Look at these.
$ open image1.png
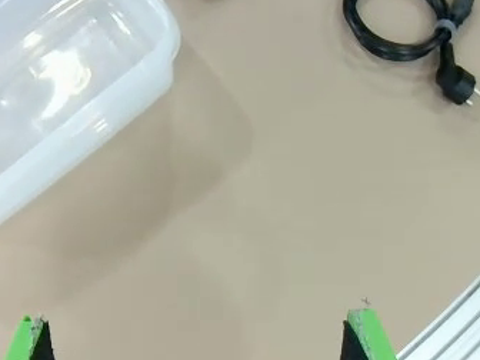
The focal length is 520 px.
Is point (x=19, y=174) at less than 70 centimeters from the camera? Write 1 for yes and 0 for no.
1
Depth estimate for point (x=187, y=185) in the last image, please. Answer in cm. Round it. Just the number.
52
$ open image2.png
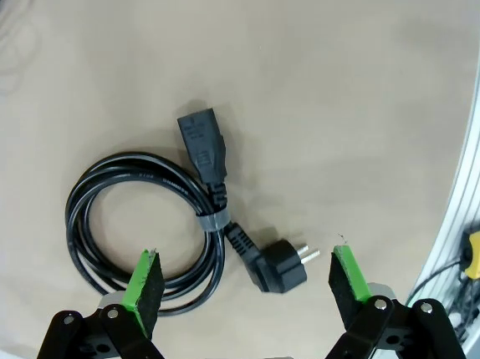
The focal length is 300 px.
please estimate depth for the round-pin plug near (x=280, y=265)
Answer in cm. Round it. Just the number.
20
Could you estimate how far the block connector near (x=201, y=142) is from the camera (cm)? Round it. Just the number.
18
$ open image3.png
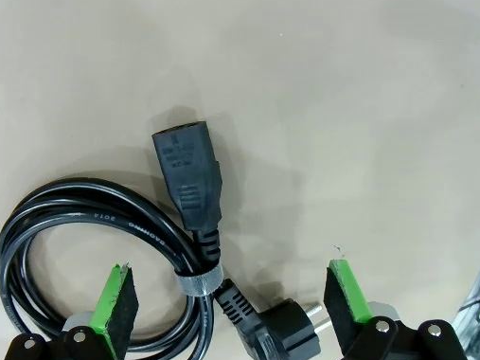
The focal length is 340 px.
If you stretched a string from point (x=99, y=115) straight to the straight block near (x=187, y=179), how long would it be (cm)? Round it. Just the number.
5
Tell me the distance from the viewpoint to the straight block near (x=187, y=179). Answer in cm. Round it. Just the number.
14
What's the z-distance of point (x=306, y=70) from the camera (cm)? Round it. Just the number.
14
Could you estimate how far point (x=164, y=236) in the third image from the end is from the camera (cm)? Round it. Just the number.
51
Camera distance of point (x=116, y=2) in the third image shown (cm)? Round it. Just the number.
12
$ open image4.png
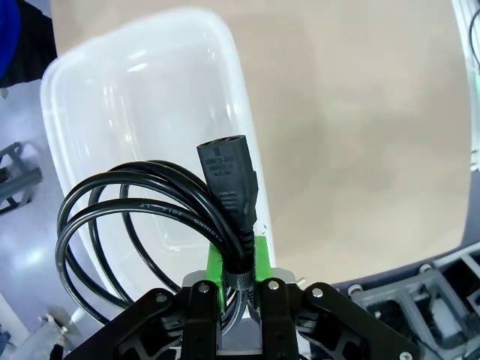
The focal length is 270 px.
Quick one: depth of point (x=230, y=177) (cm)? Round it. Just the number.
12
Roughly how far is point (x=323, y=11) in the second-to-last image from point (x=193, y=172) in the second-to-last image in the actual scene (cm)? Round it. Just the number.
9
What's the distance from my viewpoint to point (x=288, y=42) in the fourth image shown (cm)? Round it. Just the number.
30
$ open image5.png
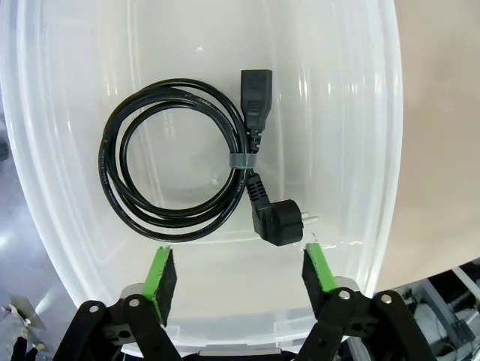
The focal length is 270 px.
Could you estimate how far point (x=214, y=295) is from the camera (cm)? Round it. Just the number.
30
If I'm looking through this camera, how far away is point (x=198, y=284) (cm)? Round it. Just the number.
29
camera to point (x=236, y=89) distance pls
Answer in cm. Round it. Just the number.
21
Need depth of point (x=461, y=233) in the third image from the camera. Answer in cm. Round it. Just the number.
19
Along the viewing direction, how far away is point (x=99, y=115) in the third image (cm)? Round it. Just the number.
14
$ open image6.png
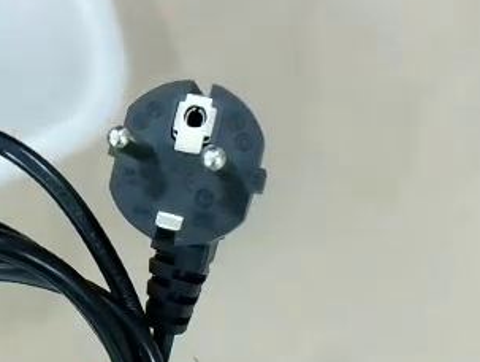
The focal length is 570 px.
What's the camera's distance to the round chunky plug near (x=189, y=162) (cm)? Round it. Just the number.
12
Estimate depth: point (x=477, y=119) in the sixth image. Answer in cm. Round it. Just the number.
34
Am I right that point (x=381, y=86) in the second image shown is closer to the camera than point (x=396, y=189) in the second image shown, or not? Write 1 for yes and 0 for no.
1
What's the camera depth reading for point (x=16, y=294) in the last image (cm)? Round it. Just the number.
35
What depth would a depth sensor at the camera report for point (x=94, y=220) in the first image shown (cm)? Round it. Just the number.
51
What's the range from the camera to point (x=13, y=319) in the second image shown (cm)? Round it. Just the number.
25
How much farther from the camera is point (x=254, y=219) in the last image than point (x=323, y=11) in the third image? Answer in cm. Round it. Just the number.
21
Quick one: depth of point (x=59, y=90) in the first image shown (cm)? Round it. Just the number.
54
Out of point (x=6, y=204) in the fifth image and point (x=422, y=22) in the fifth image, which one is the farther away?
point (x=6, y=204) in the fifth image
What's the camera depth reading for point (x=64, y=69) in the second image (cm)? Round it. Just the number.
17
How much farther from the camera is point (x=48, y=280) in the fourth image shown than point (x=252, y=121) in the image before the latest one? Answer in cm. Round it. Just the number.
152
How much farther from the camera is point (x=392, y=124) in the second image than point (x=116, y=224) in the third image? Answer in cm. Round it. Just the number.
6
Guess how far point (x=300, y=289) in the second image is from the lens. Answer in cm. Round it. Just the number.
25
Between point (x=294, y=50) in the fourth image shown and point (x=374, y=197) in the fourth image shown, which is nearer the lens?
point (x=294, y=50) in the fourth image shown
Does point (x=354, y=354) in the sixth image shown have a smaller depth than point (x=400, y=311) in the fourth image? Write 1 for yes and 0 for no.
1
